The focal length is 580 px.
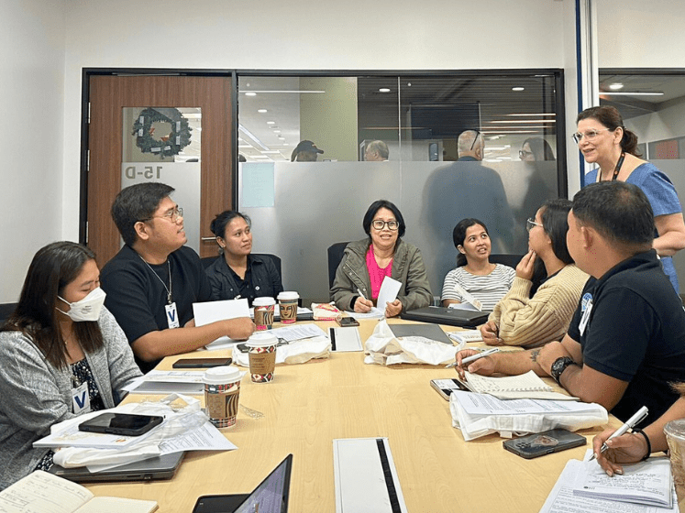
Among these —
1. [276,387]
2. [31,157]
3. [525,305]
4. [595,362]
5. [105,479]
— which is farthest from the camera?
[31,157]

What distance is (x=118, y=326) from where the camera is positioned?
6.62 feet

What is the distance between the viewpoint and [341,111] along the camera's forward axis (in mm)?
4274

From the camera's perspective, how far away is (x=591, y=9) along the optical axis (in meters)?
3.88

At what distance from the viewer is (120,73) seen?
4.26m

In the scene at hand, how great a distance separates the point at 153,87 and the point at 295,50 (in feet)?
3.46

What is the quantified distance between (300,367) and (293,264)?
95.9 inches

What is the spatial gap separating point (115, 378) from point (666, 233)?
7.56ft

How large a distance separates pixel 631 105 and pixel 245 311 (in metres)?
3.36

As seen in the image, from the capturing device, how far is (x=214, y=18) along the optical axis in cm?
425

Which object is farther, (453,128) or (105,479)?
(453,128)

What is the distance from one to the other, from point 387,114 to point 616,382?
3226 millimetres

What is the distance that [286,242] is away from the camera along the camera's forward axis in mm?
4341

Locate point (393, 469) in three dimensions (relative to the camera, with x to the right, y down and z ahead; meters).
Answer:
(0.10, 0.42, 1.13)

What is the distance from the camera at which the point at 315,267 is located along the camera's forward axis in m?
4.35

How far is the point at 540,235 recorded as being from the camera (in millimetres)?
2295

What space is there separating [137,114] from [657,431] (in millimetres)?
4055

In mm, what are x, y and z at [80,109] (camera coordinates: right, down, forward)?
(-1853, -1045, 4263)

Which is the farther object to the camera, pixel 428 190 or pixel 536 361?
pixel 428 190

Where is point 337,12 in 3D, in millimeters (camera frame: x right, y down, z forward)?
(-29, -1785, 4241)

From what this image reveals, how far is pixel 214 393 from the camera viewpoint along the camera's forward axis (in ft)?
4.47

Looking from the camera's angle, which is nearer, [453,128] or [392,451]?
[392,451]

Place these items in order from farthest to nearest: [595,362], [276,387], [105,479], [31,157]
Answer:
[31,157] > [276,387] > [595,362] > [105,479]
